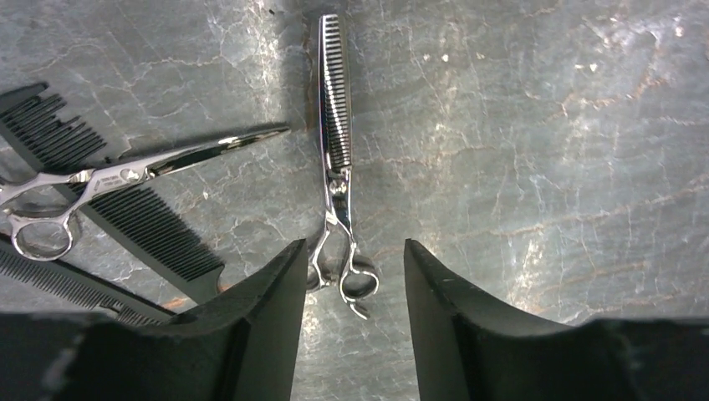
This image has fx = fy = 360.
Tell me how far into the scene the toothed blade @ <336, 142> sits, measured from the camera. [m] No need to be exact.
The camera is 0.15 meters from the toothed blade @ <336, 142>.
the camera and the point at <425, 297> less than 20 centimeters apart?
Yes
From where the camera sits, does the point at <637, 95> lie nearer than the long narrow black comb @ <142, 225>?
Yes
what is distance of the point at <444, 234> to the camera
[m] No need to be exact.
About 0.19 meters.
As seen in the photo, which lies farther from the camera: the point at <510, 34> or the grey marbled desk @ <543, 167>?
The more distant is the grey marbled desk @ <543, 167>.
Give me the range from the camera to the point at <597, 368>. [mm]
It's roughly 34 millimeters from the lens.
